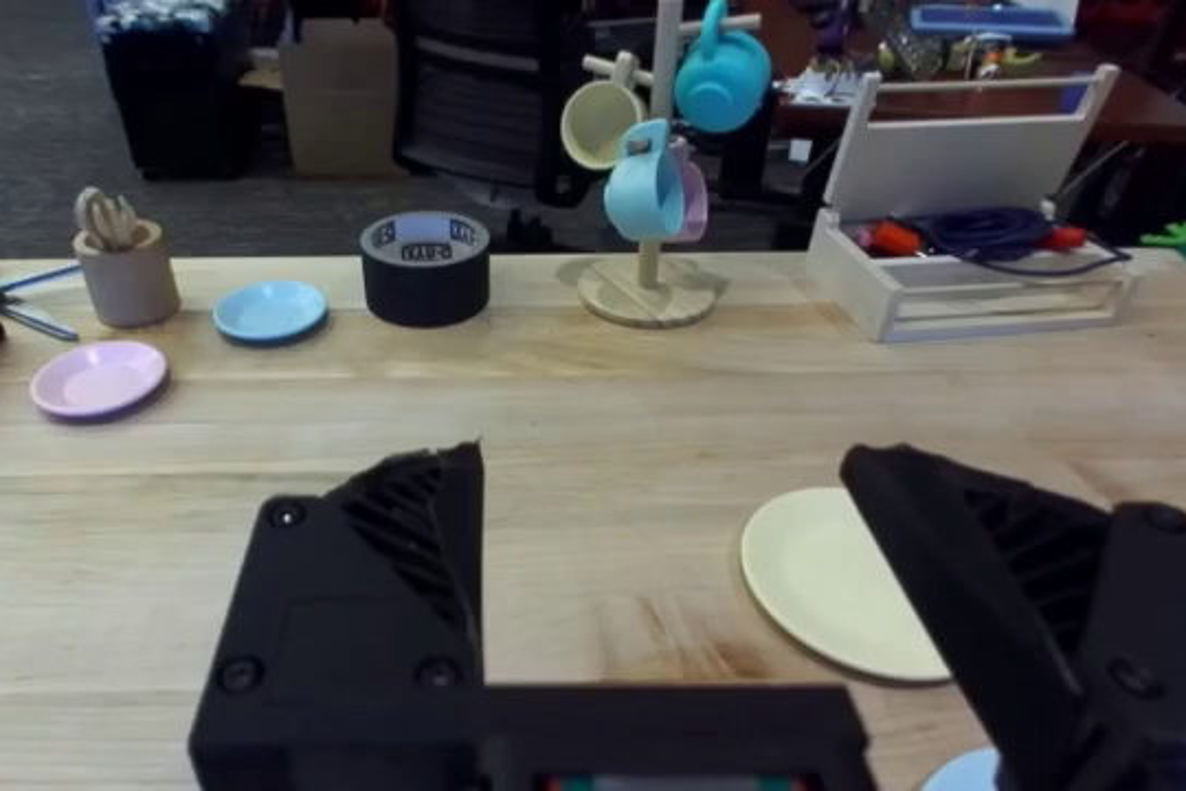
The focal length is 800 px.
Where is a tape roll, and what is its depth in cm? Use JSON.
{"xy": [424, 244], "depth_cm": 61.6}
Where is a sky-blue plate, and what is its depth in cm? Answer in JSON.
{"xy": [273, 310], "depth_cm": 58.3}
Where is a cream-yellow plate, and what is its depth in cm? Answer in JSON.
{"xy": [820, 574], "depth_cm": 38.3}
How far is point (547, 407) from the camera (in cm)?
49.3
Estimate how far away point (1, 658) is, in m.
0.348
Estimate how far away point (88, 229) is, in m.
0.548
